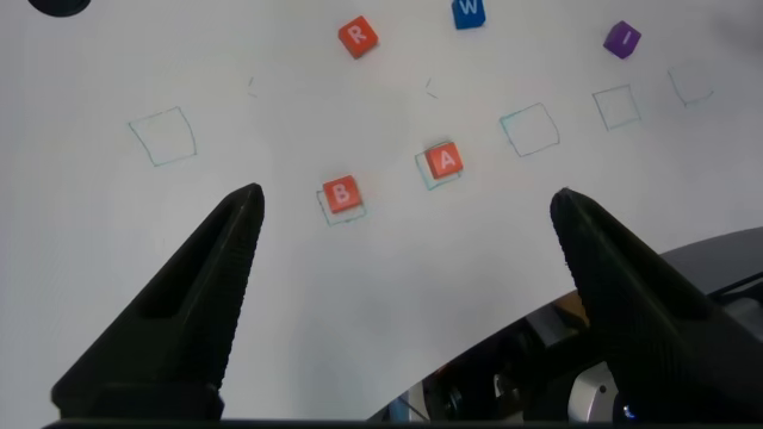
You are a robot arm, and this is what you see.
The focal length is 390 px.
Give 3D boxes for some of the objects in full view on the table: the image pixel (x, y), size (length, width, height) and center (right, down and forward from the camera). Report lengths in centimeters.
- orange letter cube: [357, 36], [3.3, 3.1, 1.8], [-2.5, -18.1, 39.7] cm
- purple letter cube: [621, 41], [3.2, 3.2, 1.7], [28.0, -20.3, 45.2] cm

